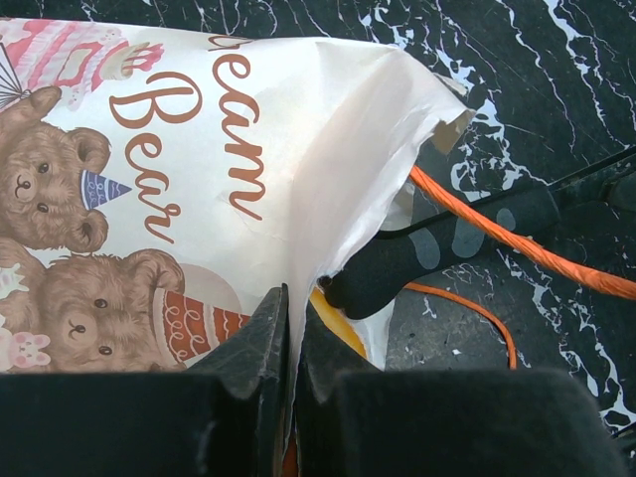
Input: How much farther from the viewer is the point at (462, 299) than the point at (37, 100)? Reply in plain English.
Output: It's 14 centimeters deeper.
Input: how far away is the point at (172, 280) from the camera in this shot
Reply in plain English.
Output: 15 centimeters or so.
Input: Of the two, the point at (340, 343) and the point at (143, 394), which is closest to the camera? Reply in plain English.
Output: The point at (143, 394), I think.
